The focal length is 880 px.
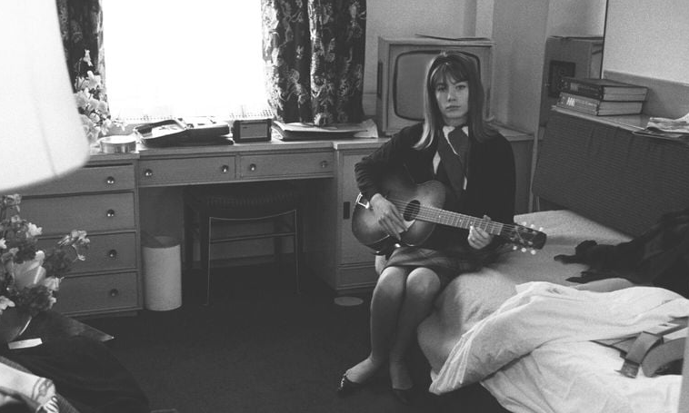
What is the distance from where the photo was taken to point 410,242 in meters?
3.07

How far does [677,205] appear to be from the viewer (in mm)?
3002

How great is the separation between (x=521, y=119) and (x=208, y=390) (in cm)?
208

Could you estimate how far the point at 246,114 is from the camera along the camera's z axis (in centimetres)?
422

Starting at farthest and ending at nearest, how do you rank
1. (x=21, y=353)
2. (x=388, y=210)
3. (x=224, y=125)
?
1. (x=224, y=125)
2. (x=388, y=210)
3. (x=21, y=353)

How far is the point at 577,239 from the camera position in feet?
10.8

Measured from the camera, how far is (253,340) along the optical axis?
348 centimetres

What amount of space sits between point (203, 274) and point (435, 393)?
184 cm

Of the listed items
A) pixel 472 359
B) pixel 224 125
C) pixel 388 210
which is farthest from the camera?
pixel 224 125

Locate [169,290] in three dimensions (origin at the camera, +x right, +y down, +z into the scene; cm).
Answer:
(-75, 36, 376)

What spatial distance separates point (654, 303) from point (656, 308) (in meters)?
0.04

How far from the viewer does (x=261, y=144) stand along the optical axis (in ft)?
12.4

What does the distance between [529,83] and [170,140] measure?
1.70 m

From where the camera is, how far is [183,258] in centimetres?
428

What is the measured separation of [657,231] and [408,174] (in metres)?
0.87

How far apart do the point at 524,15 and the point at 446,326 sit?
1.91 metres

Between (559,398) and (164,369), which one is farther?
(164,369)

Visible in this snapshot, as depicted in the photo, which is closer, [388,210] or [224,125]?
[388,210]

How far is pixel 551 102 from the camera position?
13.4 feet

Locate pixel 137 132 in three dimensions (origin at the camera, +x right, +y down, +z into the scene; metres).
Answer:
(-0.90, -0.32, 3.83)

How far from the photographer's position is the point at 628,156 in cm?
328

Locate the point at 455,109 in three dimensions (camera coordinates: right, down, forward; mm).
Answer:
(390, -341, 3073)

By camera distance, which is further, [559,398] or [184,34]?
[184,34]
